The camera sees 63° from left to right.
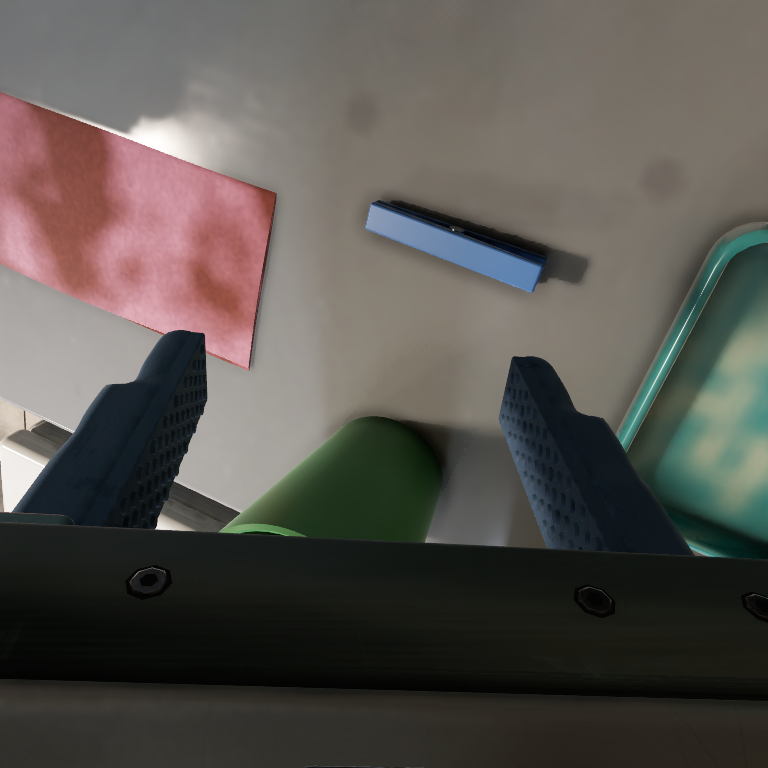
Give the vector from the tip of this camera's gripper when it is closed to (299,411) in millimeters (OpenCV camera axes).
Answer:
(-35, 15, 145)

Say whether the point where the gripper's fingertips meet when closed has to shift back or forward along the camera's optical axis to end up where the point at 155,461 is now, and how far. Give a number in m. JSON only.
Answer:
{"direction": "back", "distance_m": 0.047}

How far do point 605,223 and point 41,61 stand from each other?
25.8cm

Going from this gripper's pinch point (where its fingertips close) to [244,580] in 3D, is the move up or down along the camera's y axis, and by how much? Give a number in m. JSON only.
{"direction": "down", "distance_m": 0.024}

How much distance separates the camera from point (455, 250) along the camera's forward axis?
237 mm

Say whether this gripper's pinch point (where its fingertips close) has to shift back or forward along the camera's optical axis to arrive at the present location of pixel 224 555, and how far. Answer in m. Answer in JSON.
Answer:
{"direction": "back", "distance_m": 0.091}

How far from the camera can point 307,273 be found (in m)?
0.277

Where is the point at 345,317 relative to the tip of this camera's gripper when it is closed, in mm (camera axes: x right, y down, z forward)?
(-11, -28, 116)

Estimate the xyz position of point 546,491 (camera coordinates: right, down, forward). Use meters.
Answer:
(0.034, 0.022, 0.129)

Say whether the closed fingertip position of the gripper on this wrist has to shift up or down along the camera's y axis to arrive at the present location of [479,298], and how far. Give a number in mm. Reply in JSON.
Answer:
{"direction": "up", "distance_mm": 33}

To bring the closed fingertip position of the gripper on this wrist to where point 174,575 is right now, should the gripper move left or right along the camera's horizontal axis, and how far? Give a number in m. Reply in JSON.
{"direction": "left", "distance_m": 0.017}

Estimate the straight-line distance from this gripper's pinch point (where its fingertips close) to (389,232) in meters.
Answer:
0.101

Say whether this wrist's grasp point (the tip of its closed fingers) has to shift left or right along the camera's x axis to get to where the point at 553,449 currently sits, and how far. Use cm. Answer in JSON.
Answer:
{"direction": "right", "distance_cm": 4.2}

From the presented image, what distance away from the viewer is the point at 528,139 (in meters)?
0.225

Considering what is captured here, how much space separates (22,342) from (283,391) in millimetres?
169

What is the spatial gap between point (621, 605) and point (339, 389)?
0.230 metres

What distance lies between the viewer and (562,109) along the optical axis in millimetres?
218

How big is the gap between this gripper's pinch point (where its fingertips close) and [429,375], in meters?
0.116

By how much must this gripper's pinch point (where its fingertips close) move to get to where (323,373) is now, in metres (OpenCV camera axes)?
(-0.022, -0.003, 0.131)

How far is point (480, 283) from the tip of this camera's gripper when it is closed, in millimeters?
107
